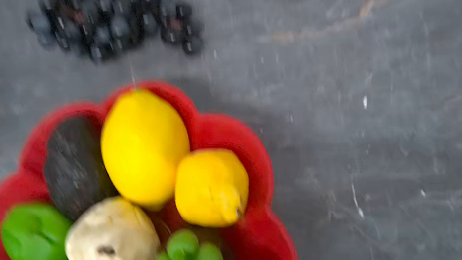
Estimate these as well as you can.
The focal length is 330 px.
Can you estimate how wide the lemon located at (144, 141) actually is in millimetres? Digits only.
Answer: 62
